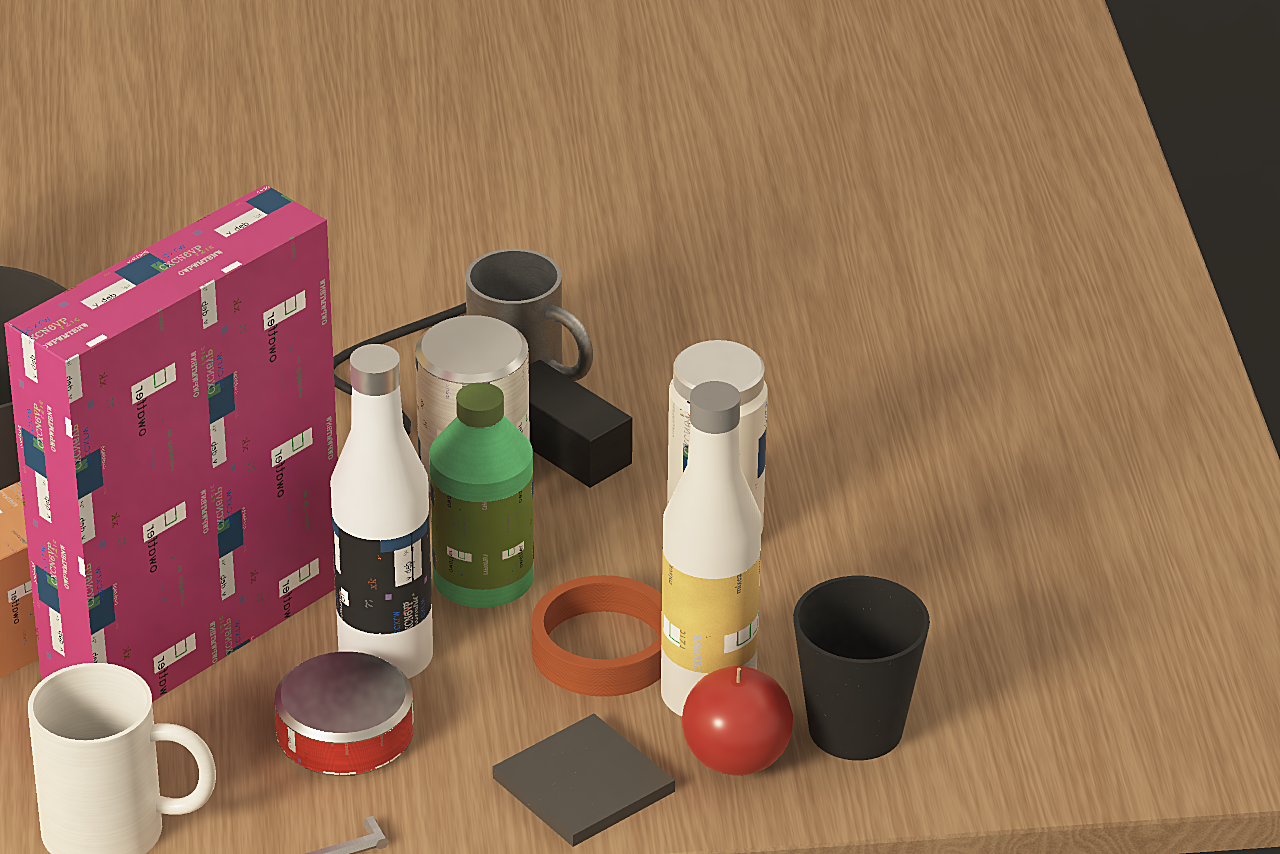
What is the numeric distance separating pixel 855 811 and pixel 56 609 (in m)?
0.50

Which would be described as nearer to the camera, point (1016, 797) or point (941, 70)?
point (1016, 797)

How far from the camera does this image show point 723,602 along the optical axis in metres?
2.55

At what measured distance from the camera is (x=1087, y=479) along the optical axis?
2.80 m

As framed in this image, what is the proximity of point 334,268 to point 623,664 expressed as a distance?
50.9 cm

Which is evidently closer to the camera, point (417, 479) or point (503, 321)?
point (417, 479)

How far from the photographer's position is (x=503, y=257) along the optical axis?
2873 mm

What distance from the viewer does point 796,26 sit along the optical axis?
10.698 feet

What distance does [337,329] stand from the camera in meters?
2.93

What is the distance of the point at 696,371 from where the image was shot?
2667mm

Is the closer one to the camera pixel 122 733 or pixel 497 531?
pixel 122 733

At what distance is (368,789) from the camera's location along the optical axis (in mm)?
2551

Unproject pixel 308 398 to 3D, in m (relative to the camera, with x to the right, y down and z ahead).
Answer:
(-0.206, -0.018, 2.597)

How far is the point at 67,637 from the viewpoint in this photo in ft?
8.41

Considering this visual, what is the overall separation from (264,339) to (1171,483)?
0.65 m

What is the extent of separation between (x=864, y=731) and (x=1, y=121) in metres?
0.95

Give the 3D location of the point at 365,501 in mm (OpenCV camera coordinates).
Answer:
(-167, 45, 2546)
